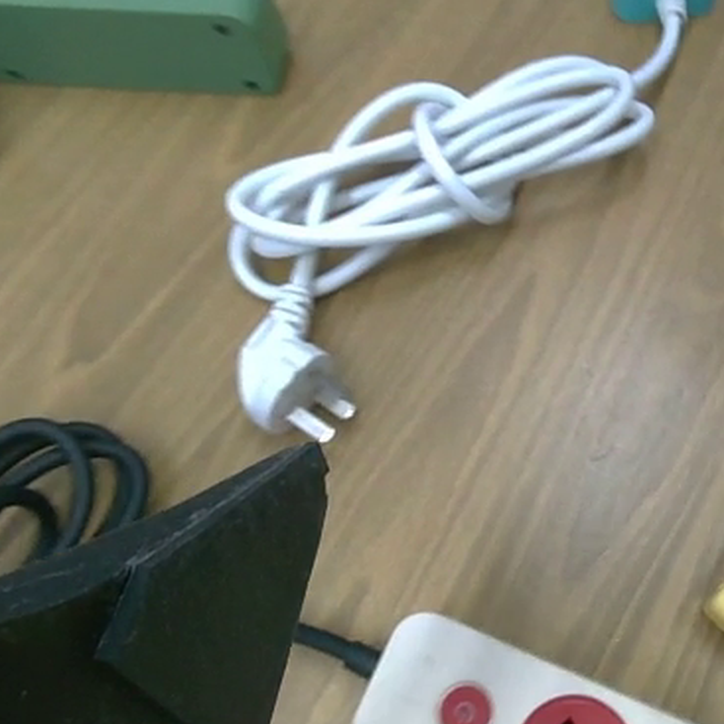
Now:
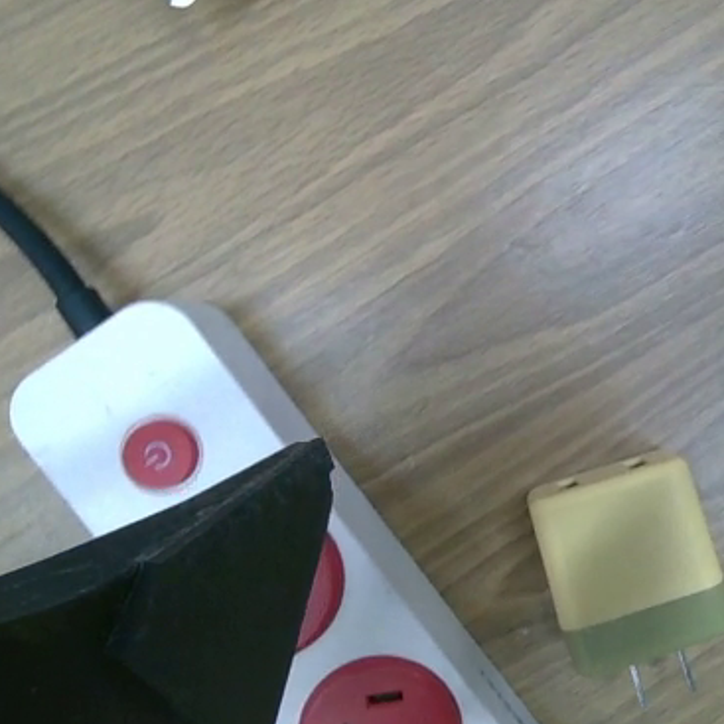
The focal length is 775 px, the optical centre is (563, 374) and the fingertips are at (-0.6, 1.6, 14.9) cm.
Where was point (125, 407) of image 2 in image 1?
[428, 694]
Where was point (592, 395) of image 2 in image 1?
[702, 521]
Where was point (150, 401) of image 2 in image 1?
[442, 681]
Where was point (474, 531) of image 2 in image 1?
[686, 660]
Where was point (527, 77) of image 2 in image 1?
[538, 362]
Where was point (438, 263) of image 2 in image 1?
[554, 500]
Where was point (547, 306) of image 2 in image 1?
[636, 485]
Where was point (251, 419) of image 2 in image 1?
[515, 661]
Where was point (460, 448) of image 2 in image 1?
[641, 609]
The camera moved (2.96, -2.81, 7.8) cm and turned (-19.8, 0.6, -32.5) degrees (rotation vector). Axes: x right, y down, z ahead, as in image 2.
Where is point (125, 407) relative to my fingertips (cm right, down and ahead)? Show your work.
In image 1: (428, 694)
Lens distortion: small
Corrected for the turn = (428, 694) rotated by (19.8, -0.6, 32.5) degrees = (357, 308)
Shift in x = 357 − 125 = 232 px
Pixels from centre = 357 − 563 = -206 px
Depth = (focal length × move right − pixels from centre × move ahead) ÷ shift = (775 × 2.96 − (-206) × 7.8) ÷ 232 = (2294 − (-1606.8)) ÷ 232 = 3900.8 ÷ 232 = 16.8 cm
Right of the camera = (x − centre x) × depth ÷ focal length = (125 − 563) × 16.8 ÷ 775 = -9.5 cm
Down from the camera = (y − centre y) × depth ÷ focal length = (407 − 374) × 16.8 ÷ 775 = 0.7 cm
From the fingertips = (right, down, depth) − fingertips = (-9.5, 0.7, 16.8) − (-0.6, 1.6, 14.9) = (-8.9, -0.9, 1.9) cm
Between the fingers? no
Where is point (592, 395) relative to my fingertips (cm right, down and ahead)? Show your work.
In image 1: (702, 521)
Lens distortion: small
Corrected for the turn = (702, 521) rotated by (19.8, -0.6, 32.5) degrees = (666, 313)
Shift in y = 313 − 395 = -82 px
Pixels from centre = 313 − 374 = -61 px
Depth = (focal length × move down − pixels from centre × move ahead) ÷ shift = (775 × (-2.81) − (-61) × 7.8) ÷ (-82) = (-2177.75 − (-475.8)) ÷ (-82) = -1701.95 ÷ (-82) = 20.8 cm
Right of the camera = (x − centre x) × depth ÷ focal length = (592 − 563) × 20.8 ÷ 775 = 0.8 cm
Down from the camera = (y − centre y) × depth ÷ focal length = (395 − 374) × 20.8 ÷ 775 = 0.6 cm
From the fingertips = (right, down, depth) − fingertips = (0.8, 0.6, 20.8) − (-0.6, 1.6, 14.9) = (1.4, -1.0, 5.9) cm
Between the fingers? no
